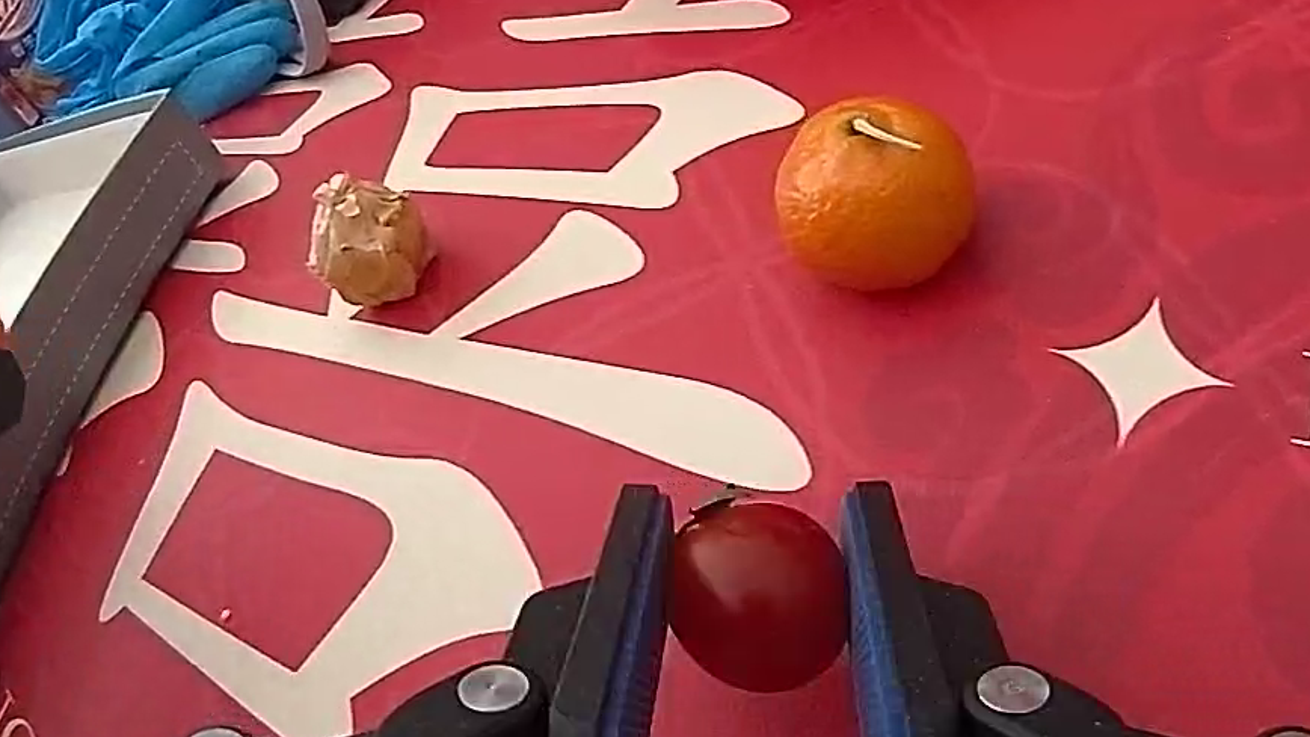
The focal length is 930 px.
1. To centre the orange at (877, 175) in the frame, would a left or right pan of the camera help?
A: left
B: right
B
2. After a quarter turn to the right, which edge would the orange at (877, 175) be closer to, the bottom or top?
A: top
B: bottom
B
